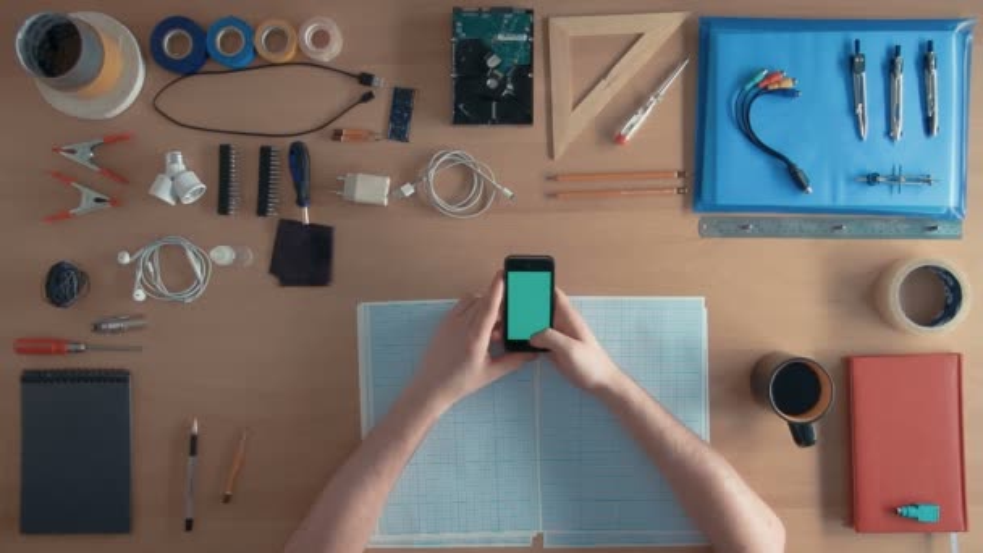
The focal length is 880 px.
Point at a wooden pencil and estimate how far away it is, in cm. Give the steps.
Position in the image: (616, 177)
Edge pixels: (550, 178), (684, 175)
Apparent size = sqrt((684 - 550)^2 + (178 - 175)^2) = 134 px
Actual size ≈ 16.6 cm
Distance from the camera = focal length * actual size / apparent size = 880 * 16.6 / 134 = 109.0 cm
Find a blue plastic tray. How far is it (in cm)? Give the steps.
Position in the image: (830, 118)
Edge pixels: (697, 115), (966, 118)
Apparent size = sqrt((966 - 697)^2 + (118 - 115)^2) = 269 px
Actual size ≈ 32.9 cm
Distance from the camera = focal length * actual size / apparent size = 880 * 32.9 / 269 = 107.6 cm
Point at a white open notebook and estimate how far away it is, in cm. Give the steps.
Position in the image: (540, 434)
Edge pixels: (362, 434), (705, 414)
Apparent size = sqrt((705 - 362)^2 + (434 - 414)^2) = 344 px
Actual size ≈ 42.0 cm
Distance from the camera = focal length * actual size / apparent size = 880 * 42.0 / 344 = 107.4 cm
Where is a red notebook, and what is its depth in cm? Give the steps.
Position in the image: (907, 440)
Edge pixels: (904, 356), (909, 531)
Apparent size = sqrt((909 - 904)^2 + (531 - 356)^2) = 175 px
Actual size ≈ 21.2 cm
Distance from the camera = focal length * actual size / apparent size = 880 * 21.2 / 175 = 106.6 cm
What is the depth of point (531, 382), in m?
1.07
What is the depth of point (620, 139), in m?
1.08
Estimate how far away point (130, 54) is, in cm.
107.4
